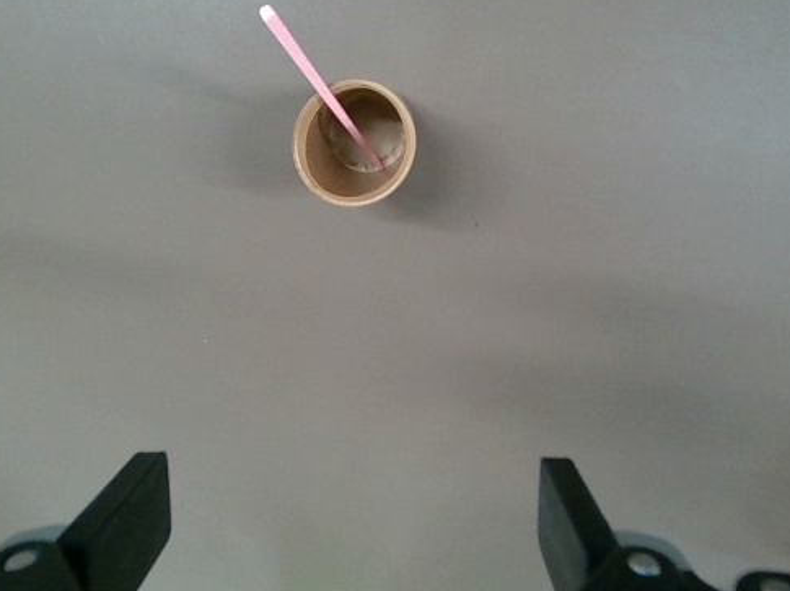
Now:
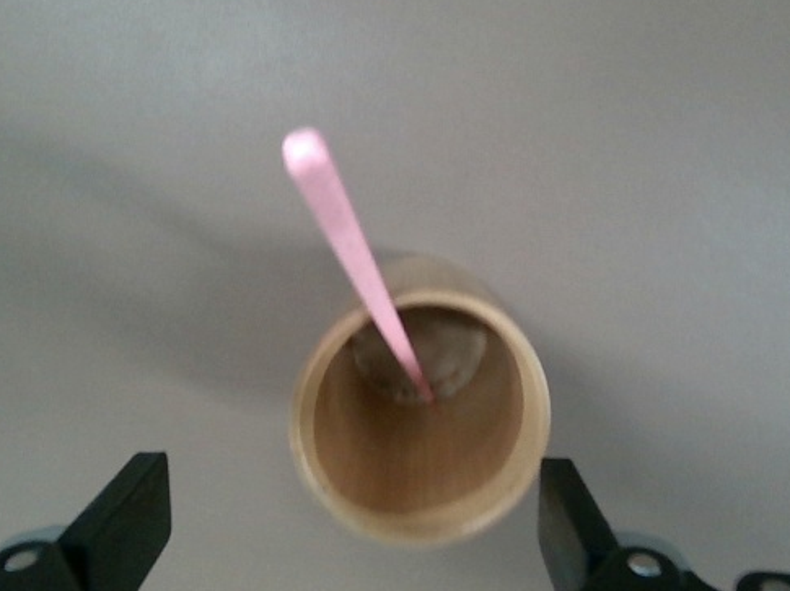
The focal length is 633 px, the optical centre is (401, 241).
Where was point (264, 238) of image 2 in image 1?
[267, 90]
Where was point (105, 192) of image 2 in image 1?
[168, 80]
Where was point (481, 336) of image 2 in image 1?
[399, 119]
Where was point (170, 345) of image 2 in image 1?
[225, 166]
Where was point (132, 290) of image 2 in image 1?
[196, 136]
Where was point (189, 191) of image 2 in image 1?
[217, 70]
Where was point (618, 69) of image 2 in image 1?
out of view
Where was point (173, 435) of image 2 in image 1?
[238, 219]
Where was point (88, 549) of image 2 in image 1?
on the gripper
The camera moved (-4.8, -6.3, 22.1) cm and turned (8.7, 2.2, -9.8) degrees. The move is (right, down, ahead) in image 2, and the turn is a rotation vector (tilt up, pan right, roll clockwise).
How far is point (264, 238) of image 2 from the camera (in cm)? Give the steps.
Match in image 1: (267, 90)
Lens distortion: small
With the camera's turn undone = (267, 90) rotated by (-8.7, -2.2, 9.8) degrees = (265, 165)
Shift in y = 165 − 238 = -73 px
Pixels from centre = 165 − 241 = -76 px
Depth = (focal length × move down − pixels from centre × move ahead) / shift = (633 × (-6.3) − (-76) × 22.1) / (-73) = (-3987.9 − (-1679.6)) / (-73) = -2308.3 / (-73) = 31.6 cm
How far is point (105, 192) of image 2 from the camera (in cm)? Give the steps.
Match in image 1: (168, 80)
Lens distortion: small
With the camera's turn undone = (168, 80) rotated by (-8.7, -2.2, 9.8) degrees = (170, 139)
Shift in x = 170 − 105 = 65 px
Pixels from centre = 170 − 401 = -231 px
Depth = (focal length × move right − pixels from centre × move ahead) / shift = (633 × (-4.8) − (-231) × 22.1) / 65 = (-3038.4 − (-5105.1)) / 65 = 2066.7 / 65 = 31.8 cm
